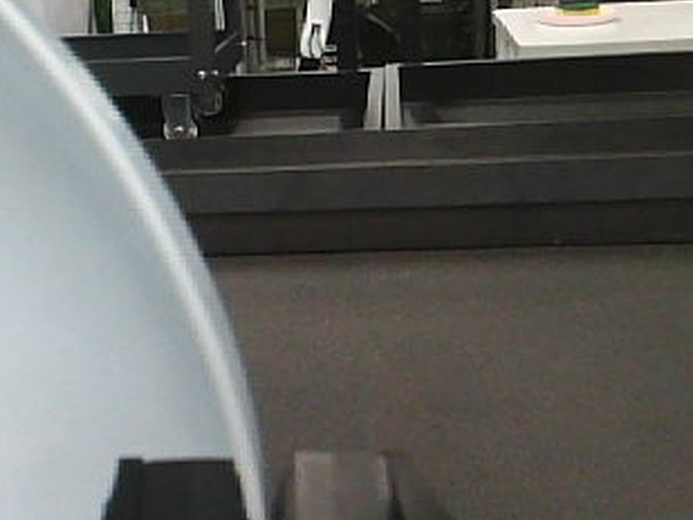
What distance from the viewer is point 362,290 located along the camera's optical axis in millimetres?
932

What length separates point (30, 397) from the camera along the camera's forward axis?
0.138 metres

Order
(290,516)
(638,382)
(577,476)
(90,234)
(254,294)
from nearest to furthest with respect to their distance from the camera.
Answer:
(290,516) → (90,234) → (577,476) → (638,382) → (254,294)

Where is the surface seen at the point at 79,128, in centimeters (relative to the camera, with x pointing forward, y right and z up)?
(12.2, -3.0, 1.5)

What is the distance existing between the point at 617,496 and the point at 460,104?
1133 millimetres

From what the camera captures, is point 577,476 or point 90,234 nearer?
point 90,234

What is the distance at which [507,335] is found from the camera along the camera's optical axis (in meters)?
0.838

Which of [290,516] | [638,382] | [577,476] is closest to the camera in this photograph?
[290,516]

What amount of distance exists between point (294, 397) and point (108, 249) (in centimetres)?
63.4

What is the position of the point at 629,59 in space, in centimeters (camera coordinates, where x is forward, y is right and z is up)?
(172.4, 42.6, 30.6)

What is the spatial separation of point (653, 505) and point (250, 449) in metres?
0.564

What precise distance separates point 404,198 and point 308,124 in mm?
658

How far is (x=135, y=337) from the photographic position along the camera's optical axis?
133 mm

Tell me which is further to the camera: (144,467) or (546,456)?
(546,456)

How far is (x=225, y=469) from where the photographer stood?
102mm

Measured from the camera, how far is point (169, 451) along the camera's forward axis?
0.442ft

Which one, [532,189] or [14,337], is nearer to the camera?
[14,337]

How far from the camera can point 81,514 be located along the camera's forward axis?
0.138 metres

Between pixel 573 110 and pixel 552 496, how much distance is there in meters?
1.078

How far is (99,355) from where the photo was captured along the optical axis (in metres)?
0.135

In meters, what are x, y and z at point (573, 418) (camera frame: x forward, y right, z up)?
(0.724, 0.143, -0.100)

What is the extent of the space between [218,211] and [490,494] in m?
0.448

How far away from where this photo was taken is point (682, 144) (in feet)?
3.977
